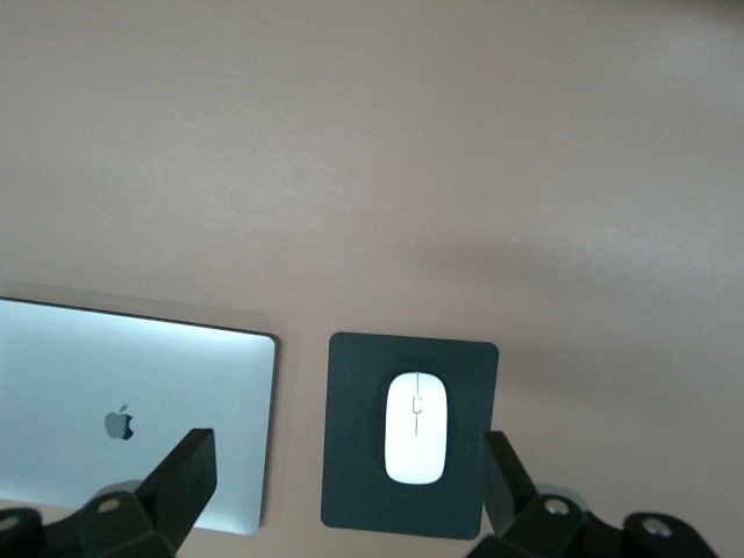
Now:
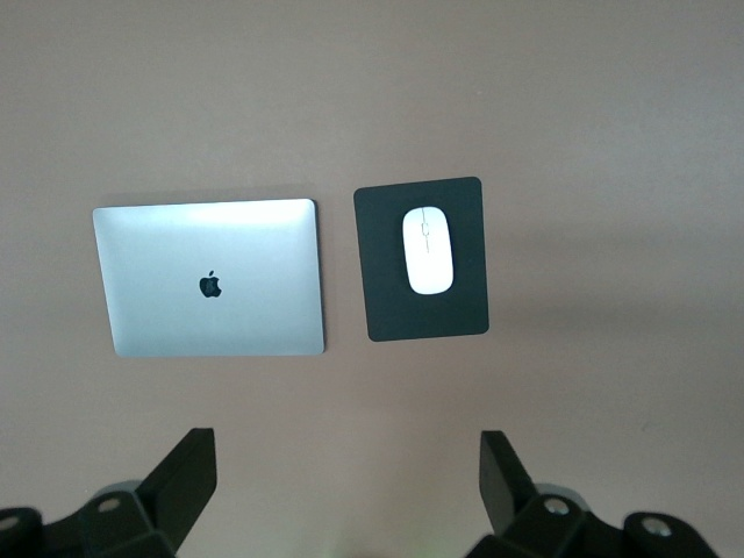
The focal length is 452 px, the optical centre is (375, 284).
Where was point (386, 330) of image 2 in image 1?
[345, 516]
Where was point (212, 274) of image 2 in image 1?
[123, 410]
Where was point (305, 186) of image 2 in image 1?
[267, 317]
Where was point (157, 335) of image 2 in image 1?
[35, 475]
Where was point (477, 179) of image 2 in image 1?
[494, 347]
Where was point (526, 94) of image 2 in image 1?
[574, 252]
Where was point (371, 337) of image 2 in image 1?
[324, 521]
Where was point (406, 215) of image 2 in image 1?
[394, 380]
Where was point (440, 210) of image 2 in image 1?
[439, 381]
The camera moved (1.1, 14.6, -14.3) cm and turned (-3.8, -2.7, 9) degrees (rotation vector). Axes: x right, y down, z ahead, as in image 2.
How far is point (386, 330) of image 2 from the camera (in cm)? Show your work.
Match in image 1: (345, 516)
Lens distortion: small
Without the rotation = (345, 516) rotated by (3.8, 2.7, -9) degrees = (400, 480)
Shift in y = 480 - 330 = 150 px
Pixels from centre = 480 - 284 = 196 px
Depth = (focal length * move down - pixels from centre * move ahead) / shift = (452 * 14.6 - 196 * (-14.3)) / 150 = (6599.2 - (-2802.8)) / 150 = 9402 / 150 = 62.7 cm
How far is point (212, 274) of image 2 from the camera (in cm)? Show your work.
Match in image 1: (123, 410)
Lens distortion: small
Without the rotation = (123, 410) rotated by (3.8, 2.7, -9) degrees = (174, 410)
Shift in y = 410 - 274 = 136 px
Pixels from centre = 410 - 284 = 126 px
Depth = (focal length * move down - pixels from centre * move ahead) / shift = (452 * 14.6 - 126 * (-14.3)) / 136 = (6599.2 - (-1801.8)) / 136 = 8401 / 136 = 61.8 cm
